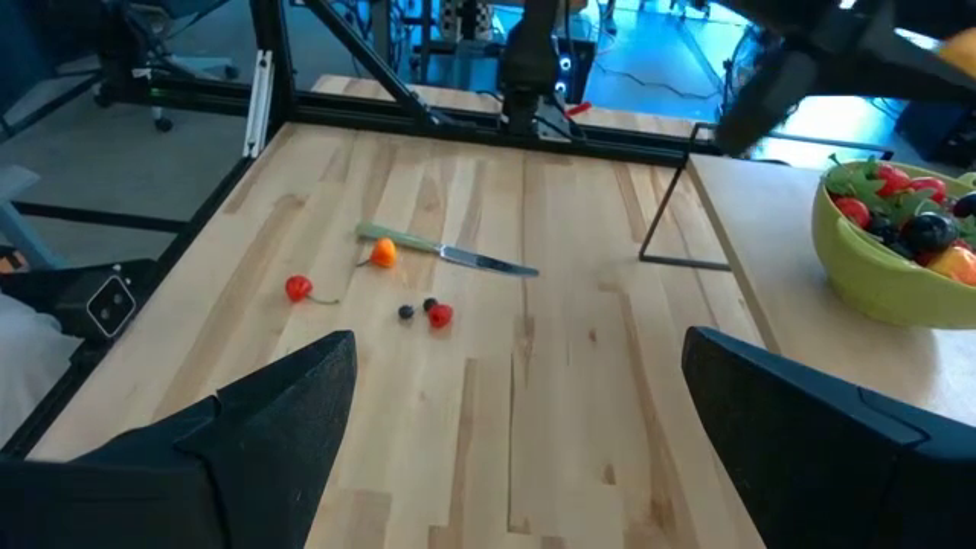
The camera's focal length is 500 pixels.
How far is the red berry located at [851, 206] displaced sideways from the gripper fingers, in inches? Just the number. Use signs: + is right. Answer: +9.4
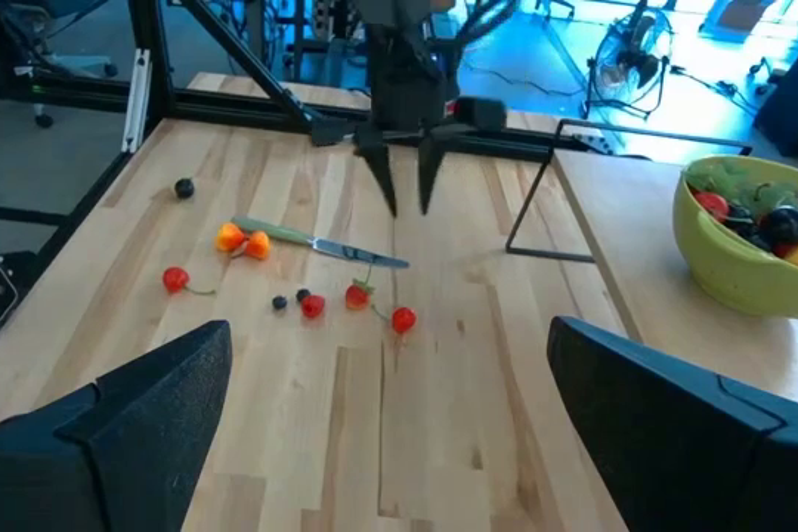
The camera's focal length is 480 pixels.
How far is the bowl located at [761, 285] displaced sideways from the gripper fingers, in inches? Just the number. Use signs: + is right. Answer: +9.6
